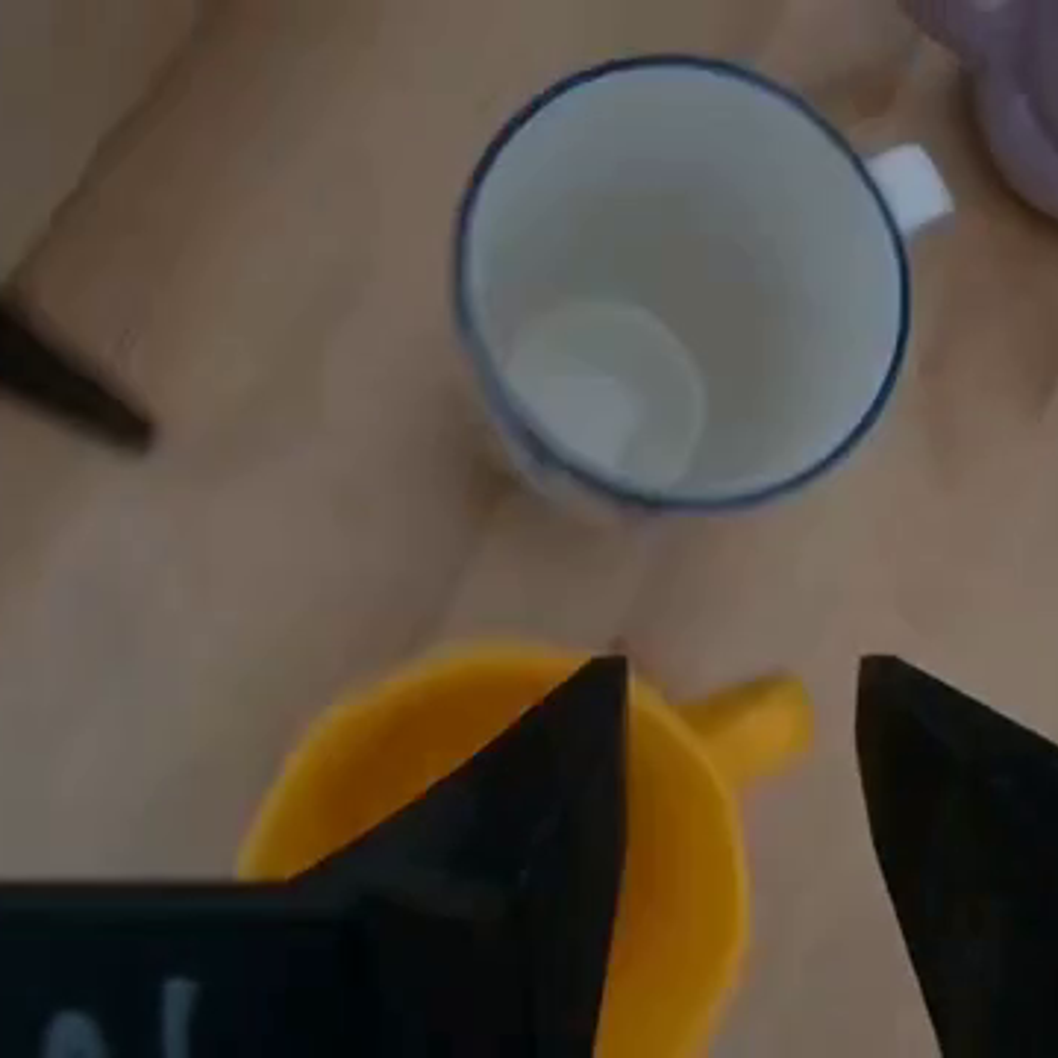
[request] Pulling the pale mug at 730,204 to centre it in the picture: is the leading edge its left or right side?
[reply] left
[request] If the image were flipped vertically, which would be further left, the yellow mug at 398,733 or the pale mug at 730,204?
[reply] the yellow mug
